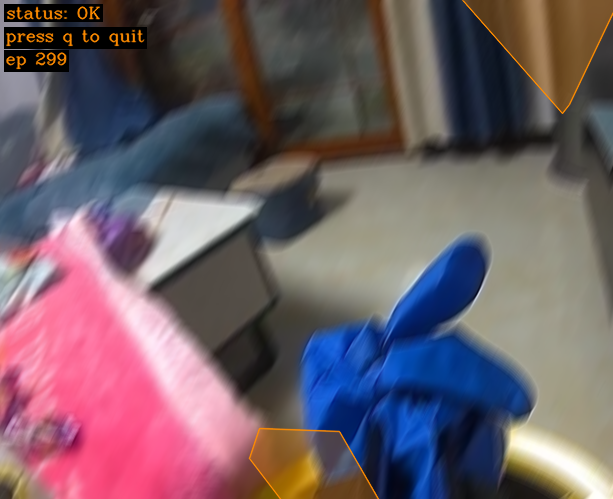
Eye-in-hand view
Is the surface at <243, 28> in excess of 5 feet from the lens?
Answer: Yes
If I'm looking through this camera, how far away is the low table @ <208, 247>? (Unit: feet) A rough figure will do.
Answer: About 3 feet
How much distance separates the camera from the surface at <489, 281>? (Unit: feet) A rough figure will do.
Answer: About 4 feet
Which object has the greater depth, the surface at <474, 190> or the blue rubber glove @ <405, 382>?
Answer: The surface at <474, 190>
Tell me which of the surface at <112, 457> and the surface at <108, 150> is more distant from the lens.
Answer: The surface at <108, 150>
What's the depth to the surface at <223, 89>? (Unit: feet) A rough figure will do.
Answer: About 9 feet
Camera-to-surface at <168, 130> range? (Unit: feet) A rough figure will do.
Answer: About 7 feet
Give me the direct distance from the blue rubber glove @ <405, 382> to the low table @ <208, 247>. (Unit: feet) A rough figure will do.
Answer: About 3 feet
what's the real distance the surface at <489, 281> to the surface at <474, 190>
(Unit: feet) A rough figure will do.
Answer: About 2 feet
